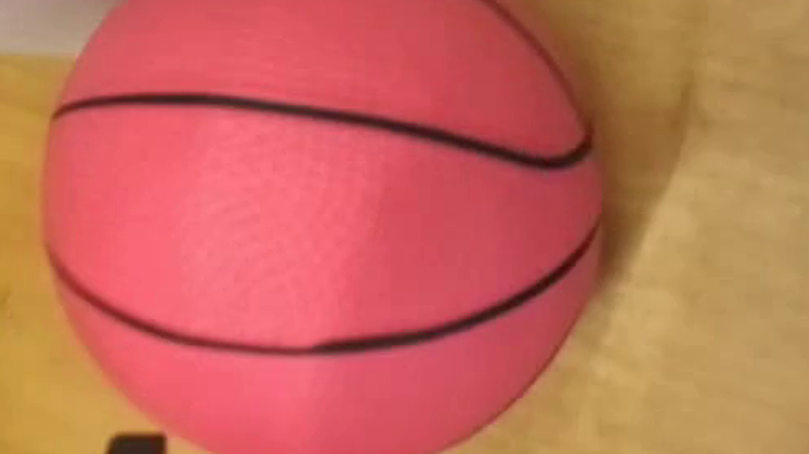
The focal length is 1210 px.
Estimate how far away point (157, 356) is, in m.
0.232
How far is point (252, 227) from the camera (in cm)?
21.3
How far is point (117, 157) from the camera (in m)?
0.223
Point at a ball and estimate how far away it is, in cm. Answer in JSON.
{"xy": [321, 185], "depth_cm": 21.0}
